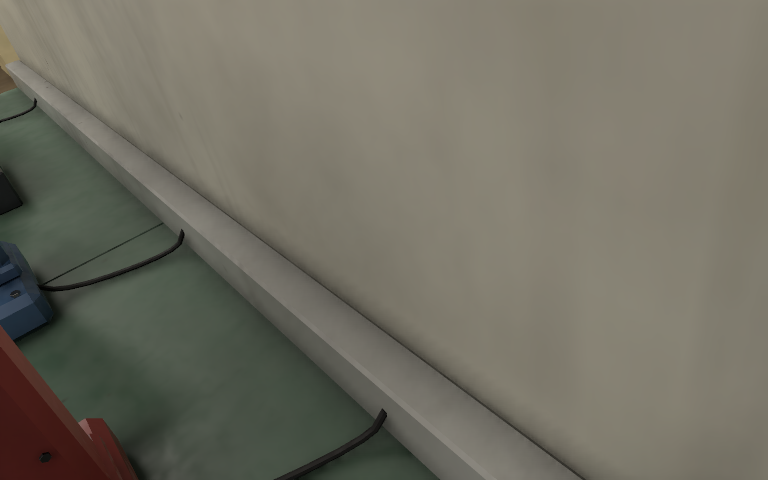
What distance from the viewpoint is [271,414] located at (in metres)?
0.618

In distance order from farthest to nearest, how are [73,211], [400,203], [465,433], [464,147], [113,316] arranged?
[73,211] > [113,316] > [465,433] > [400,203] > [464,147]

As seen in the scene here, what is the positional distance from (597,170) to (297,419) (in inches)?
17.57

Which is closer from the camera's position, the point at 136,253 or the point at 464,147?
the point at 464,147

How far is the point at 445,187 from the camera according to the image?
371mm

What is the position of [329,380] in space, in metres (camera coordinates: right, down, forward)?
(-0.061, 0.157, 0.641)

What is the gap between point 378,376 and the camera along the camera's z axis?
52.7cm

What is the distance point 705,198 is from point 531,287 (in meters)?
0.135

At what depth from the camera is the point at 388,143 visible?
15.68 inches

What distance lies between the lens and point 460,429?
466 millimetres

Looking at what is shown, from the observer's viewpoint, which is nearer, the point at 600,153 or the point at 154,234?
the point at 600,153

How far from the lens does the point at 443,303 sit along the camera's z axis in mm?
453

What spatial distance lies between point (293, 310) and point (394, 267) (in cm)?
18.3

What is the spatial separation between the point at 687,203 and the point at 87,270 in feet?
3.002

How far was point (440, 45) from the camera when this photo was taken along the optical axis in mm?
309

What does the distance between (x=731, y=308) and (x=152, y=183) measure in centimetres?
89.4

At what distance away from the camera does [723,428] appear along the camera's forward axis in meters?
0.288

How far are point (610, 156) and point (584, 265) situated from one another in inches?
2.78

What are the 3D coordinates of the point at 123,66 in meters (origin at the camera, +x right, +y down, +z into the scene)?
(-0.396, -0.264, 0.876)

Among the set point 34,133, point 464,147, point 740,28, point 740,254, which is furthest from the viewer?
point 34,133

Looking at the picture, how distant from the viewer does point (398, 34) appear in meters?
0.331

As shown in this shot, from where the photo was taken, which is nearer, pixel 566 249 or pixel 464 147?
pixel 566 249

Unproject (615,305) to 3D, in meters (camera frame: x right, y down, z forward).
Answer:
(0.122, 0.035, 0.304)
